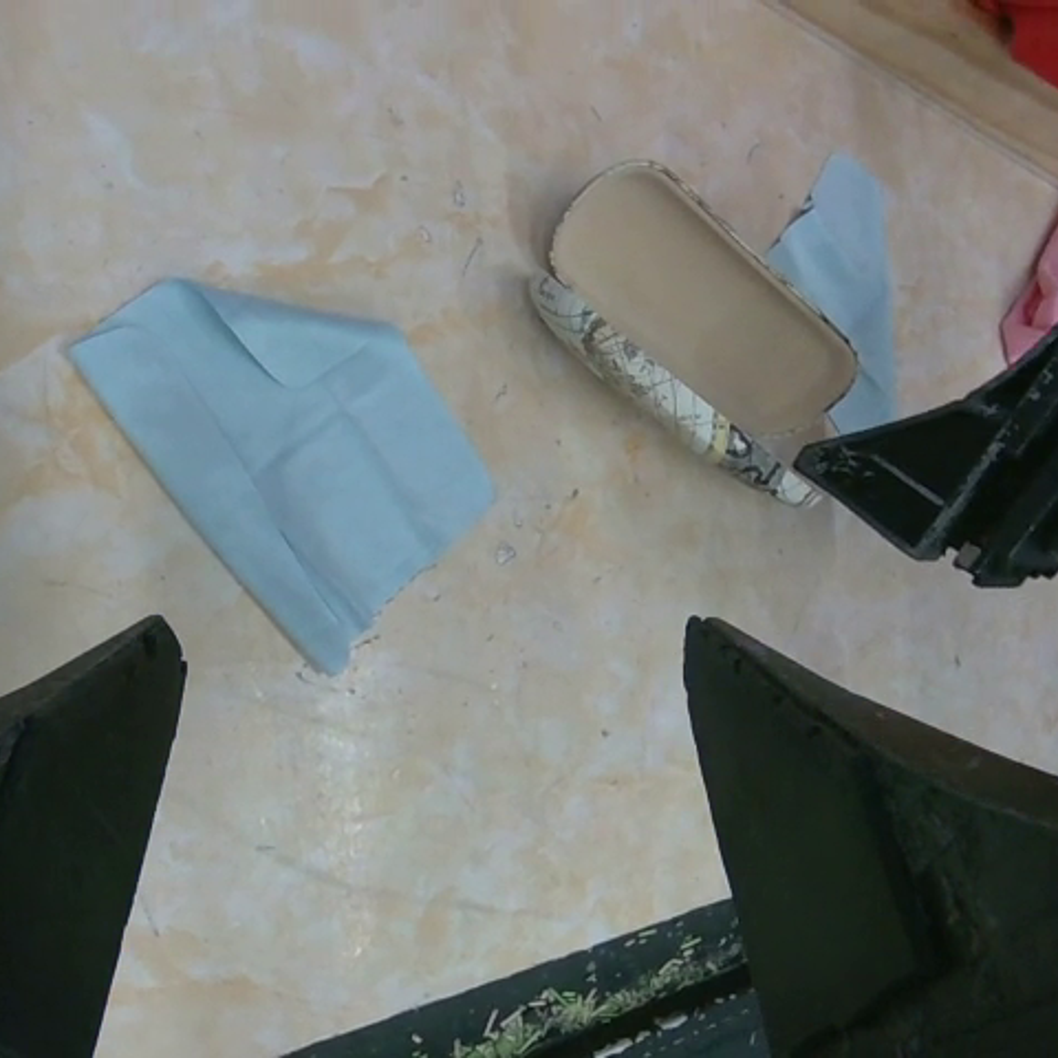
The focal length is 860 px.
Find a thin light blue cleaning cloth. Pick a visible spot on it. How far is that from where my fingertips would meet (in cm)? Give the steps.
Where the fingertips would meet: at (433, 641), depth ~ 14.9 cm
Thin light blue cleaning cloth: at (296, 430), depth ~ 30.5 cm
Forward = object depth - fingertip depth = 30.5 - 14.9 = 15.6 cm
Right of the fingertips ~ -4.7 cm
Down from the fingertips ~ -5.4 cm
Distance = sqrt(forward**2 + right**2 + down**2) = sqrt(15.6**2 + (-4.7)**2 + (-5.4)**2) = 17.2 cm
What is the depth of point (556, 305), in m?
0.327
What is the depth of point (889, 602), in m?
0.463
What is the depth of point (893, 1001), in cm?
8.1
